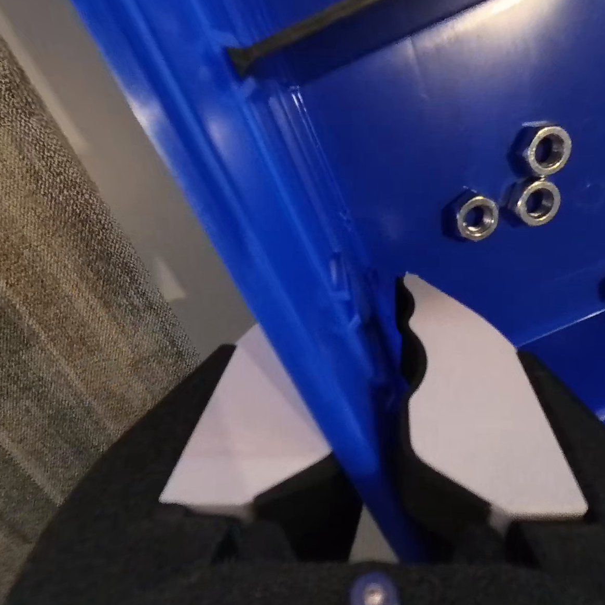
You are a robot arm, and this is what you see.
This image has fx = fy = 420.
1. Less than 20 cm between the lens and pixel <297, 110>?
yep
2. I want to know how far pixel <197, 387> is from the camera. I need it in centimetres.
8.8
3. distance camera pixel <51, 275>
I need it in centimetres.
97.5
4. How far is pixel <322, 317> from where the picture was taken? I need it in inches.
3.1
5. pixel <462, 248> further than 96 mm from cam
yep
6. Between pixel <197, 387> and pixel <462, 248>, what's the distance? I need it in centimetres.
11.3
